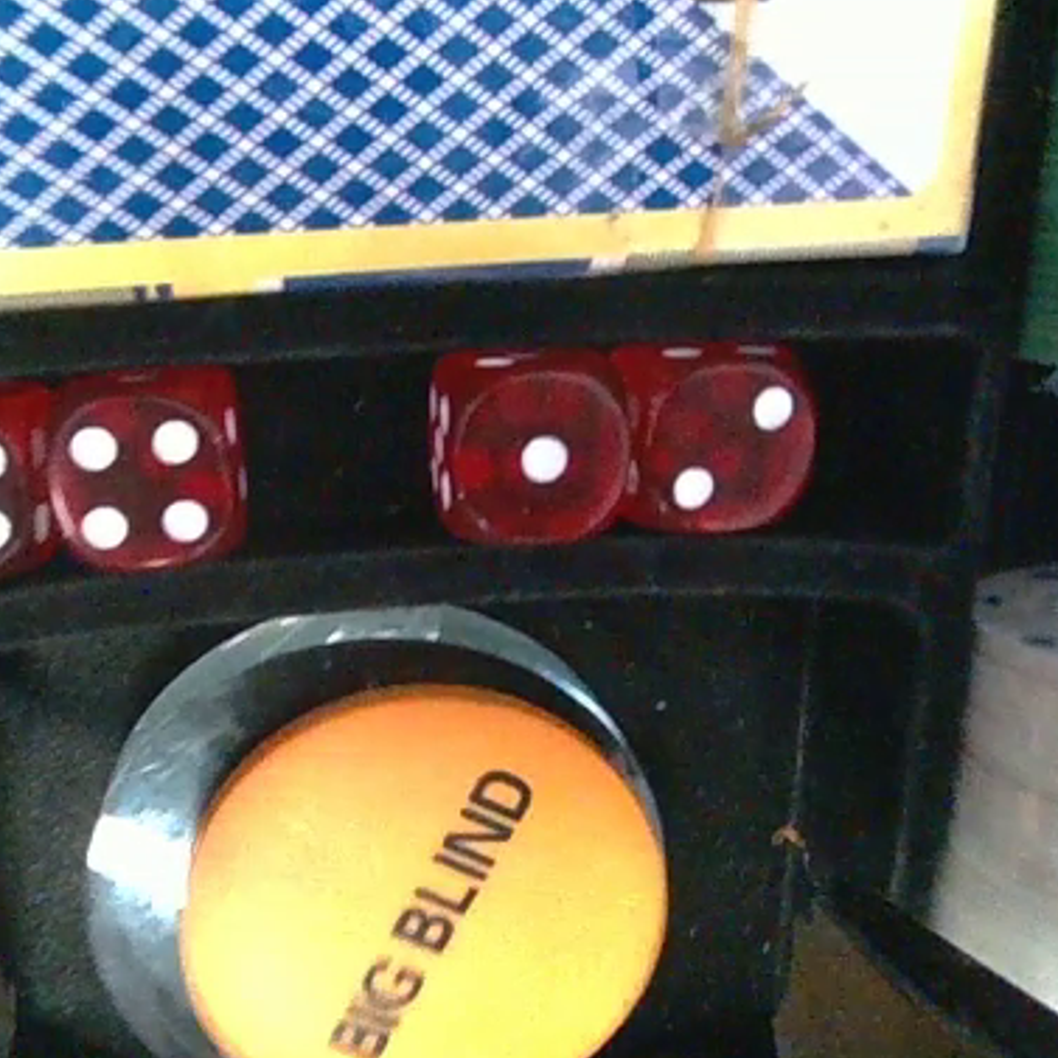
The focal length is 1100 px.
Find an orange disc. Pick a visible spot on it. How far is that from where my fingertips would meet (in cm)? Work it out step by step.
Where the fingertips would meet: pixel (389, 938), depth ≈ 9.5 cm
Orange disc: pixel (422, 921), depth ≈ 10.8 cm
Forward = object depth - fingertip depth = 10.8 - 9.5 = 1.3 cm
Right of the fingertips ≈ 0.3 cm
Down from the fingertips ≈ 0.3 cm
Distance = sqrt(forward^2 + right^2 + down^2) = sqrt(1.3^2 + 0.3^2 + 0.3^2) = 1.4 cm
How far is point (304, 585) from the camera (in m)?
0.10
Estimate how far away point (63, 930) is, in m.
0.12
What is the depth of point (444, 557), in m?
0.10
